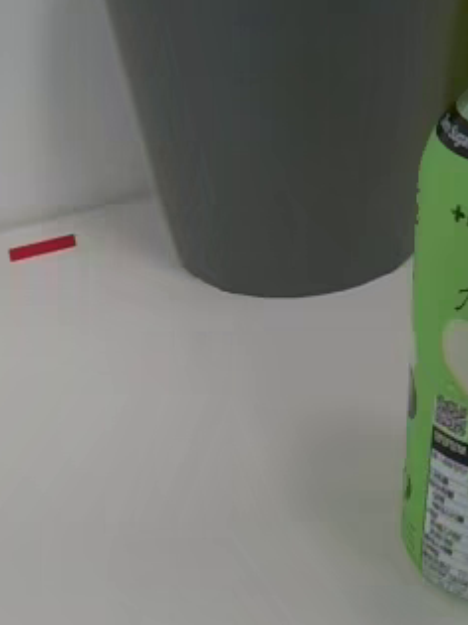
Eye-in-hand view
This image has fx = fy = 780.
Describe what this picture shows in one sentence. A dark gray tapered container stands on a white surface, with a small red strip to its left and part of a green printed container at the right edge.
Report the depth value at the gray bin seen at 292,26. 352 millimeters
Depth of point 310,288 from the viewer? 439 millimeters
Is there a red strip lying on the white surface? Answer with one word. Yes
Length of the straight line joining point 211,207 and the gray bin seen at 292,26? 106 millimeters
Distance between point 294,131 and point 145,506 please 190 millimeters
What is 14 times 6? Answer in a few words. It is 84.
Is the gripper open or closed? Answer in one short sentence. The gripper isn't visible in this photo, so I can't tell.
